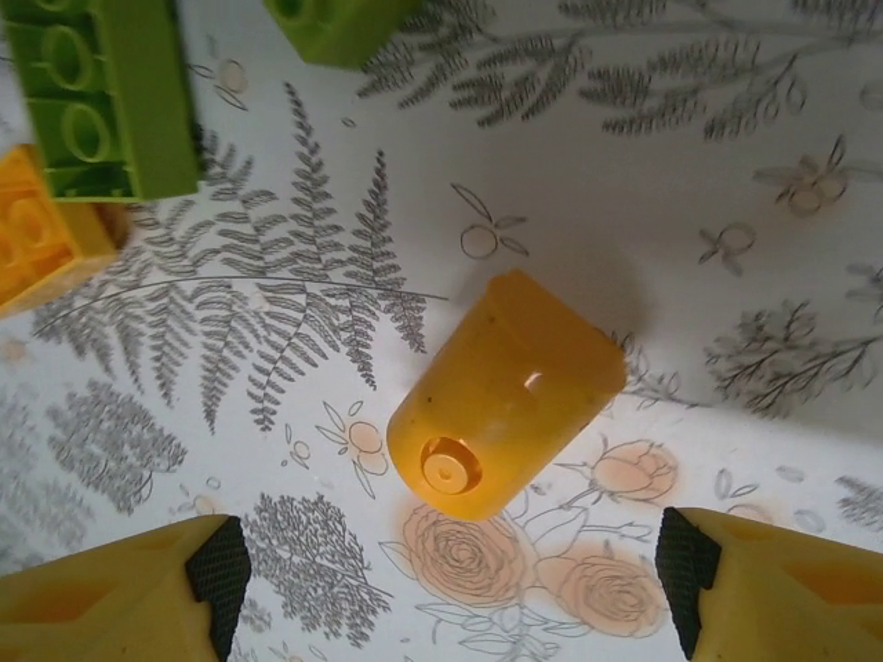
In the camera image, does the chunky yellow lego at (x=57, y=247) fail to be on the gripper's left? no
Looking from the bottom of the picture upward, is the chunky yellow lego at (x=57, y=247) seen earlier than the green brick at (x=100, y=65)? yes
